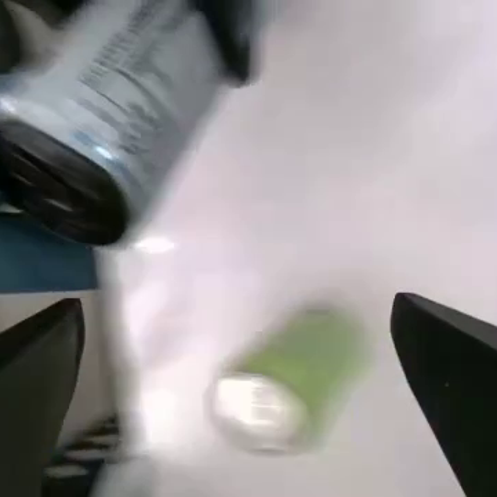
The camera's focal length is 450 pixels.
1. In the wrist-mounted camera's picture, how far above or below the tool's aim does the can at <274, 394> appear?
Down 4.5 inches
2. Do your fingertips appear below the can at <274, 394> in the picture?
No
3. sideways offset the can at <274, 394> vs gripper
Right 1.3 inches
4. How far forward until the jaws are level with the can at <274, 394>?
4.7 inches
